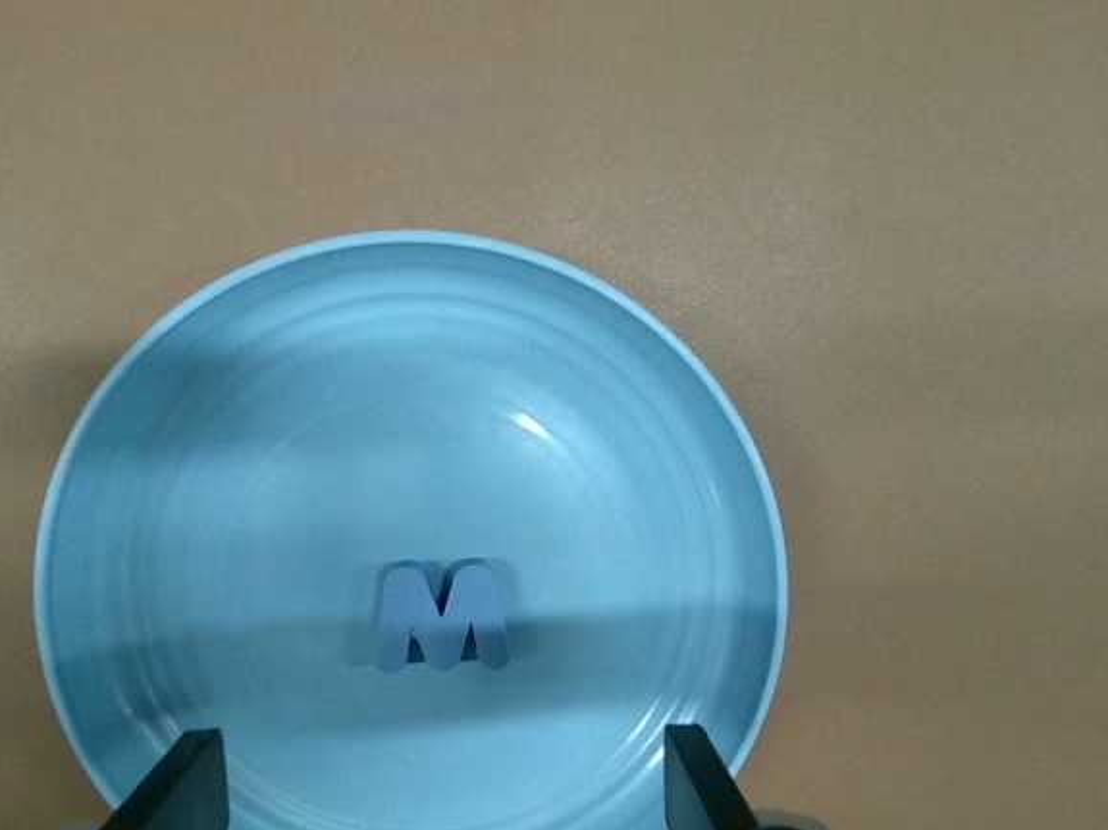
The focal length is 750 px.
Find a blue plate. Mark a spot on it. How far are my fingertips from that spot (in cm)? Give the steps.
Where the fingertips would meet: at (446, 736), depth: about 16.4 cm
Blue plate: at (442, 403), depth: about 21.0 cm
Ahead = object depth - fingertip depth = 21.0 - 16.4 = 4.6 cm
Right of the fingertips: about -0.4 cm
Down from the fingertips: about -7.7 cm
Straight-line distance = sqrt(ahead^2 + right^2 + down^2) = sqrt(4.6^2 + (-0.4)^2 + (-7.7)^2) = 9.0 cm
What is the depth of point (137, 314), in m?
0.208
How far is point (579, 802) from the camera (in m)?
0.223
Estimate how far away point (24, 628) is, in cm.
21.9
